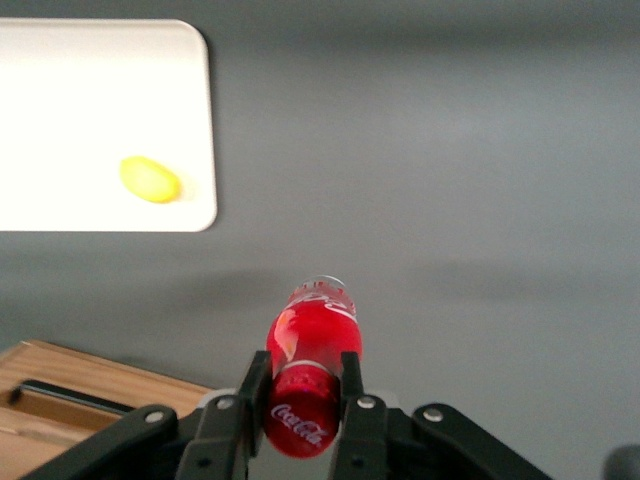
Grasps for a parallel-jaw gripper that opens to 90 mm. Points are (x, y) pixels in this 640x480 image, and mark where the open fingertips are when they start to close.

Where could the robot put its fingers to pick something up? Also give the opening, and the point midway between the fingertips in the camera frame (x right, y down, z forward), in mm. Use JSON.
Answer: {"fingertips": [[141, 201], [159, 153]], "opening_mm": 69, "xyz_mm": [-230, -83, 506]}

